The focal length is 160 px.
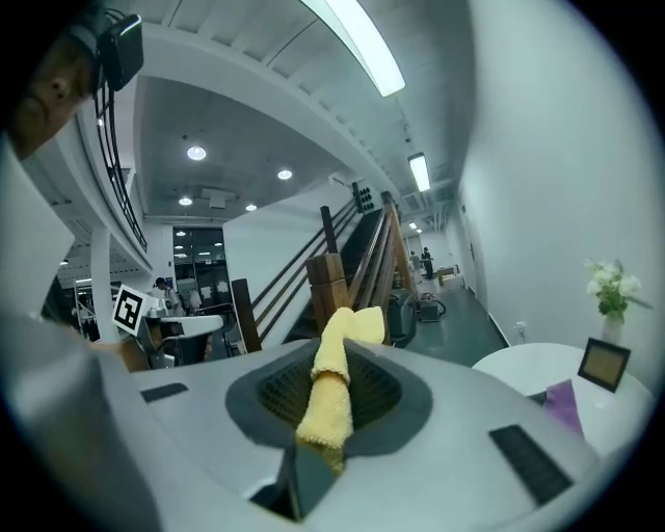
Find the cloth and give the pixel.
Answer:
[330,400]

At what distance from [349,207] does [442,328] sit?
3.62m

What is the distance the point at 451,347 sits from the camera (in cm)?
153.6

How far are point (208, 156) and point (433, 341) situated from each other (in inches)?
175.27

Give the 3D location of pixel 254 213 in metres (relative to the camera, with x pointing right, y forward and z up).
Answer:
(-1.143, 2.070, 0.725)

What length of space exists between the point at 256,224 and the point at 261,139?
1369 millimetres

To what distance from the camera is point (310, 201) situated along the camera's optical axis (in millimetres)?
3088

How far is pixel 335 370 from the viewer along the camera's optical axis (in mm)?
86

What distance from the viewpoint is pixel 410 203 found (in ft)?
10.84

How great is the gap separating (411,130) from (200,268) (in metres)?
5.83

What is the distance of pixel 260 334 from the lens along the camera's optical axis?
1.83m

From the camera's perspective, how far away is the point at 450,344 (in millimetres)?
1597

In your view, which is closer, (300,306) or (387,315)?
(387,315)

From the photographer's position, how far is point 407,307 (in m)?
2.00

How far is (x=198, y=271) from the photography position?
388.2 centimetres

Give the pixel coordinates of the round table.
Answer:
(520, 365)

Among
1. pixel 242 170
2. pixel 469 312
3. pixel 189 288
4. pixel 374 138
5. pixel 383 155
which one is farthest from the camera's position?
pixel 189 288

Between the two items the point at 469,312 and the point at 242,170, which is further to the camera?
the point at 242,170

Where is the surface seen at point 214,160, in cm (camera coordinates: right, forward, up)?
(-202.7, 200.6, 176.5)
